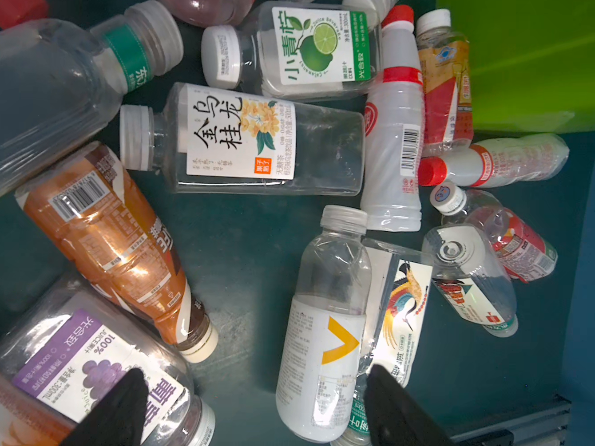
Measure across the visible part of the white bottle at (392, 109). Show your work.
Actual size ≈ 19.3 cm
Edges: (390, 230), (395, 7)
Apparent size = √((395 − 390)² + (230 − 7)²) = 223 px
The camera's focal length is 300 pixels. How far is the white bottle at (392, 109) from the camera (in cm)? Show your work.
Distance = focal length × actual size / apparent size = 300 × 19.3 / 223 = 26.0 cm
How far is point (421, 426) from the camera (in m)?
0.07
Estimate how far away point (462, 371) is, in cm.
42.0
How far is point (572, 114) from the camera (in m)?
0.27
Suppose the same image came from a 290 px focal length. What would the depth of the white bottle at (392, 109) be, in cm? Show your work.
Distance = focal length × actual size / apparent size = 290 × 19.3 / 223 = 25.1 cm
